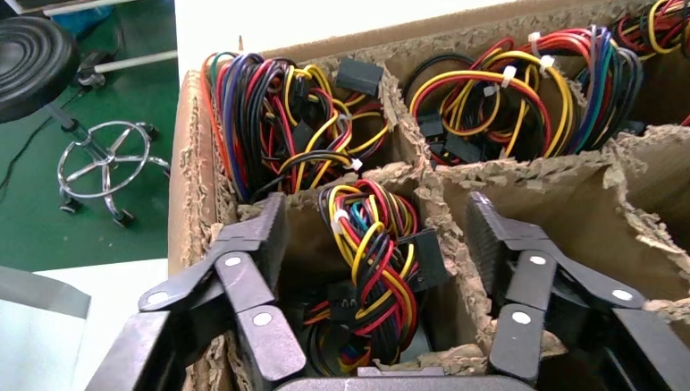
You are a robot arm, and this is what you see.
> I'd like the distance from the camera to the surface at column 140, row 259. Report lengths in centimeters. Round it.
roughly 125 cm
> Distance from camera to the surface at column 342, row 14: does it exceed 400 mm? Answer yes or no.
yes
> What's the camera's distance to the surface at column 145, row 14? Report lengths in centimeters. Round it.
roughly 178 cm
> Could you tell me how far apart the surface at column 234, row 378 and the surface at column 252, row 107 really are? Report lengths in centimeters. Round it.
roughly 10 cm
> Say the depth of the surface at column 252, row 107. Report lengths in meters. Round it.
roughly 0.16 m
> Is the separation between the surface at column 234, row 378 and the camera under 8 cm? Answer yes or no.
no
